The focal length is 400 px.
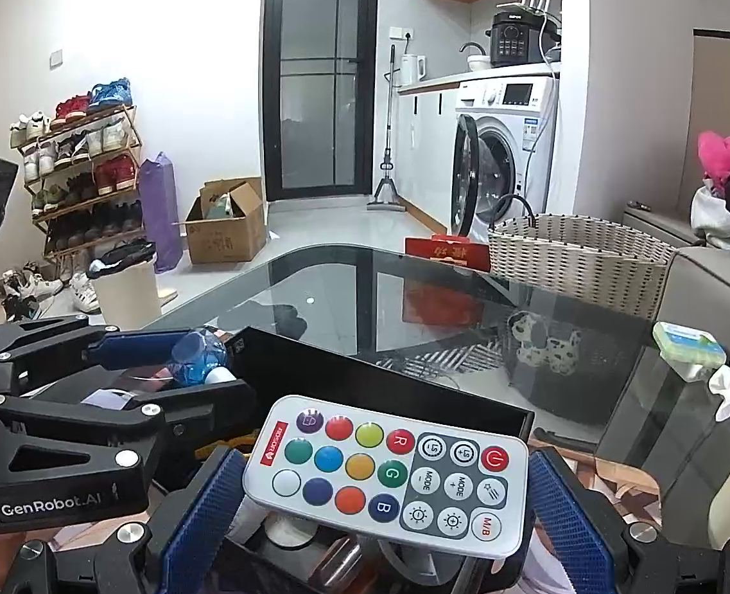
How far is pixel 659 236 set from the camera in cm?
82.8

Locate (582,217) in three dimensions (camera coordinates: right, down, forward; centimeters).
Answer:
(59.1, -23.6, 95.9)

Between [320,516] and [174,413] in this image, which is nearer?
[320,516]

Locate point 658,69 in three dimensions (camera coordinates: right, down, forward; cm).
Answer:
(89.3, -76.6, 82.9)

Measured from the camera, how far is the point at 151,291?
115.9 centimetres

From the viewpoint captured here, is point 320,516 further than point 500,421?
No

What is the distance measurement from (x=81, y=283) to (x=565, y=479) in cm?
188.6

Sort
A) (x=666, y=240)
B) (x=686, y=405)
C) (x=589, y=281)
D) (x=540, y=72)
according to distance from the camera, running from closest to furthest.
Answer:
(x=686, y=405)
(x=589, y=281)
(x=666, y=240)
(x=540, y=72)

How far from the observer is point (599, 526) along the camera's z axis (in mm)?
63

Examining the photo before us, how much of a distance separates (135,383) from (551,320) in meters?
0.43

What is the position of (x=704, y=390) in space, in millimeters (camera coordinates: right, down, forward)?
(342, 81, 279)

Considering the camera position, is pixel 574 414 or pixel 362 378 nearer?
pixel 362 378

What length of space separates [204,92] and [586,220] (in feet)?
6.07

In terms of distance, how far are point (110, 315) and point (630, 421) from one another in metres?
1.34

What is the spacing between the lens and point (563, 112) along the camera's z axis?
3.132 ft

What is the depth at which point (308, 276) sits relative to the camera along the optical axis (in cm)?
52.3

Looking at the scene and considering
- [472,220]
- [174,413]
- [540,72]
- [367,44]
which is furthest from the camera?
[367,44]

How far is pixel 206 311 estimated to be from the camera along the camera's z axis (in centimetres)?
43.1

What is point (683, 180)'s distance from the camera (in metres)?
1.02

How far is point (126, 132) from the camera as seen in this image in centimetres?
157.0

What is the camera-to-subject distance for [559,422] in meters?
0.26

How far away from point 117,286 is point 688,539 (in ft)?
4.38

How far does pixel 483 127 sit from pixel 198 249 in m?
1.36
